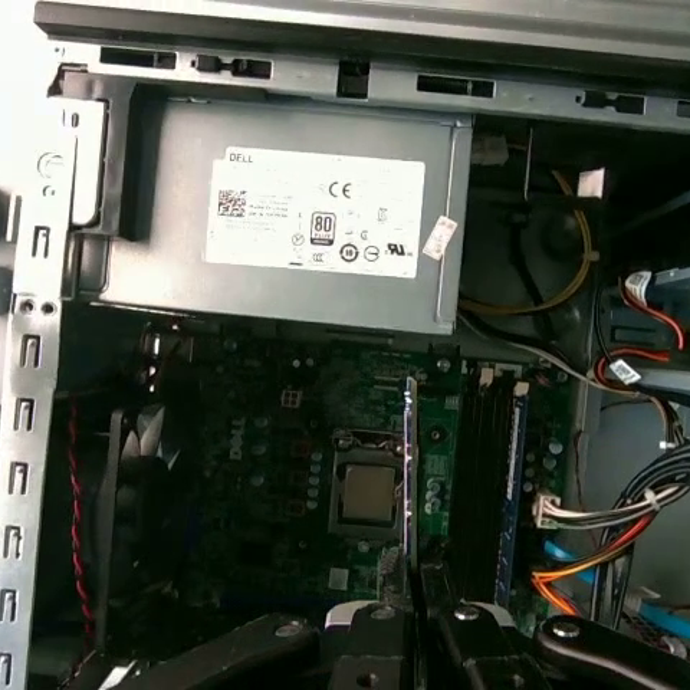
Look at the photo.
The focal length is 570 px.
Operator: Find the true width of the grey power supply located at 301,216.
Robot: Around 0.078 meters across.
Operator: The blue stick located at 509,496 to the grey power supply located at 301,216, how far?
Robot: 0.207 meters or so.
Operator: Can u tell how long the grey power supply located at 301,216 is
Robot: around 0.118 meters
